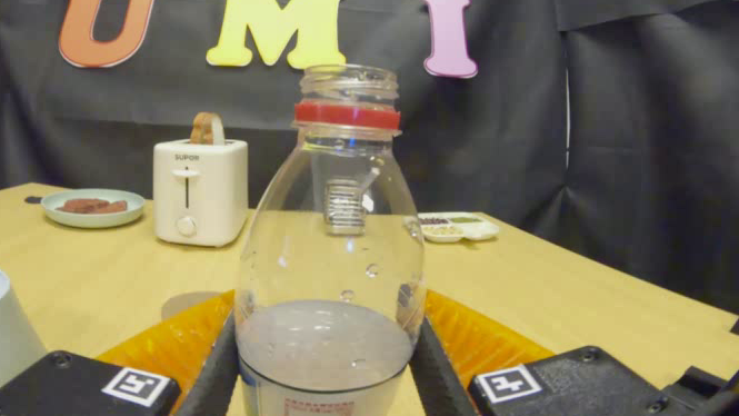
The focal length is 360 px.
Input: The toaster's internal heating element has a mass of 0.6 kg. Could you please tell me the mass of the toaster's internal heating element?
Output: The mass of the toaster's internal heating element is 0.6 kg.
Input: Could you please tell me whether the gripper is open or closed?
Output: The gripper is partly open, with its fingers closed around a clear bottle.
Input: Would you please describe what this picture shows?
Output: A gripper with orange and black fingers holds an uncapped clear plastic bottle of liquid over a wooden table, with a white toaster, a plate of brown food and a divided tray behind it, and colourful letters on a black backdrop.
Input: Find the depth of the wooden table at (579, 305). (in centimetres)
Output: 34.7cm
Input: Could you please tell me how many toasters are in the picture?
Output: There is one toaster.
